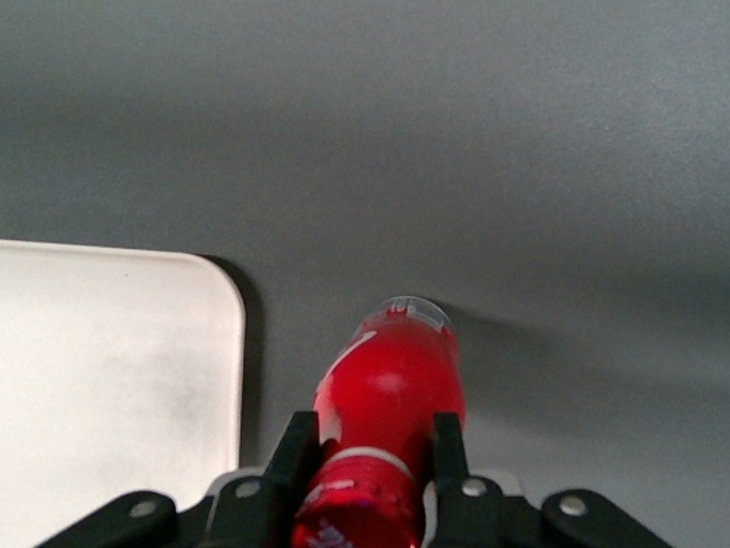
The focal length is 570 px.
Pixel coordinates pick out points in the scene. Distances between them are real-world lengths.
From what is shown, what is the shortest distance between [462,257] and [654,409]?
12.8cm

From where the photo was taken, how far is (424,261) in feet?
0.967

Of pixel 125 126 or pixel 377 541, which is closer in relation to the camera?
pixel 377 541

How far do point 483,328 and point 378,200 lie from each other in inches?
3.41

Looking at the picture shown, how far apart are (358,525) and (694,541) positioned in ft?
0.866

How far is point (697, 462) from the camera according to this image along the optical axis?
11.28 inches

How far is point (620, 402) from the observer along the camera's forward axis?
0.947 feet

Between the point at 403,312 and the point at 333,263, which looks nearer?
the point at 403,312

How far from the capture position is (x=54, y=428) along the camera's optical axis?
330mm

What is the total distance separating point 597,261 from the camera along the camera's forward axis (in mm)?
283

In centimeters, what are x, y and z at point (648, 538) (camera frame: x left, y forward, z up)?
(-4.6, 9.0, -4.3)

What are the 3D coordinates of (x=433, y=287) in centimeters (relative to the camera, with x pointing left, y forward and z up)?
(-3.6, 29.5, -0.7)

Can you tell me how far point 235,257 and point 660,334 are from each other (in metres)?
0.227

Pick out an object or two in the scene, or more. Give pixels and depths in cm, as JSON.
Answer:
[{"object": "bottle", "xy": [386, 462], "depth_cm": 12.8}]

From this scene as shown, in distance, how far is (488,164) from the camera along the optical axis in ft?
0.936

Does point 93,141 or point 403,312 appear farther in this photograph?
point 93,141

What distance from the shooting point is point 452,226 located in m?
0.291

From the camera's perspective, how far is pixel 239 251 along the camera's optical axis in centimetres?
30.7
